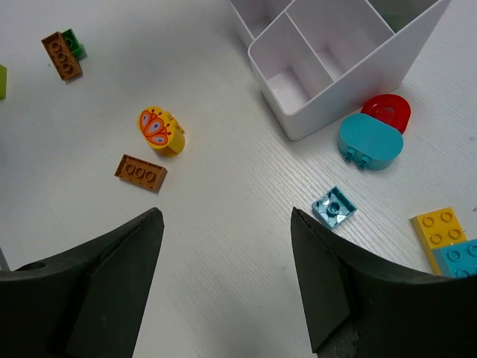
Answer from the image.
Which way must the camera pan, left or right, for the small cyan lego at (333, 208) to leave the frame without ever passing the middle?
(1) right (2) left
(2) left

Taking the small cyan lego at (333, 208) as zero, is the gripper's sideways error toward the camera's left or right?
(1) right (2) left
(2) left

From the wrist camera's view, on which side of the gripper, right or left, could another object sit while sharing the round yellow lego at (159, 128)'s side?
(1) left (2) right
(1) left

